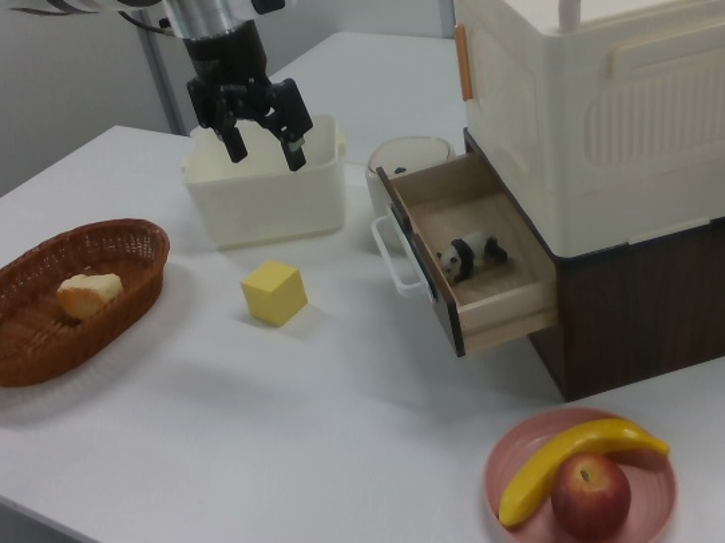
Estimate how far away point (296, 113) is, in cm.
84.9
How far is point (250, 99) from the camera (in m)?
0.860
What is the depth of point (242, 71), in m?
0.831
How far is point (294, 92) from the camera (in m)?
0.847
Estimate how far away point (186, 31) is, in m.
0.800
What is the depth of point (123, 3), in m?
0.701
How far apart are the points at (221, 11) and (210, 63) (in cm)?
5.7
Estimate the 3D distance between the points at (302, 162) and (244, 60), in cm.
12.8
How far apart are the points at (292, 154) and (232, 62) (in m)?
0.119
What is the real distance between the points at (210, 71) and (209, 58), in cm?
1.5
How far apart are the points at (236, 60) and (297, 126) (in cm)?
9.1
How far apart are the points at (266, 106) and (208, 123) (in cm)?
9.5
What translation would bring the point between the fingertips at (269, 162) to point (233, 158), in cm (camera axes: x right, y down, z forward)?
-4.4, -0.6, 1.3
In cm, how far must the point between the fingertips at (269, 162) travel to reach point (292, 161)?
5.2
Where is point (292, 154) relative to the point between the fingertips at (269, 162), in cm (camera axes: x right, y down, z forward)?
3.3, -0.6, -4.2
